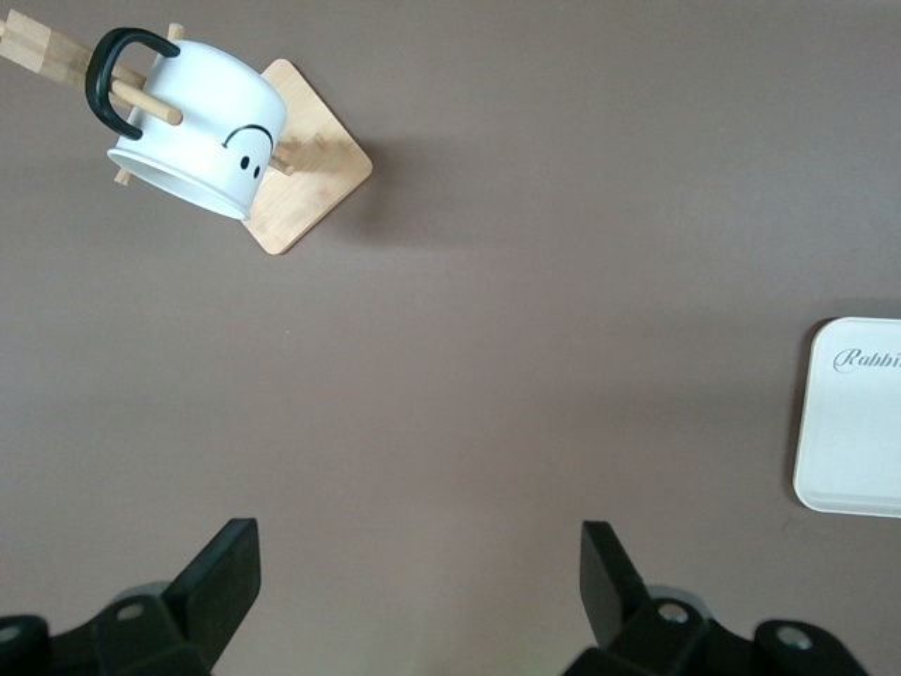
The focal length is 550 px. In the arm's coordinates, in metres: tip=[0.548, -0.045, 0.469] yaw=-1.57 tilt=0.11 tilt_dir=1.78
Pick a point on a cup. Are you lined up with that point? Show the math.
Cup: pixel (207, 161)
Where the gripper would land: (489, 352)
Offset right in the image ≈ -0.159 m
Offset up in the image ≈ 0.159 m
Image right, in the arm's axes = (cos(yaw), sin(yaw)) = (cos(-1.57), sin(-1.57)) = (0.001, -1.000)
Image up, in the arm's axes = (-sin(yaw), cos(yaw)) = (1.000, 0.001)
Move = offset right × image right + offset up × image up = -0.159 × (0.001, -1.000) + 0.159 × (1.000, 0.001) = (0.159, 0.159) m
Goal = tip + move = (0.548, -0.045) + (0.159, 0.159) = (0.707, 0.114) m
Length of the move = √(0.159² + 0.159²) = 0.225 m
Lined up (within 0.02 m)? 0.225 ≥ 0.02, so no
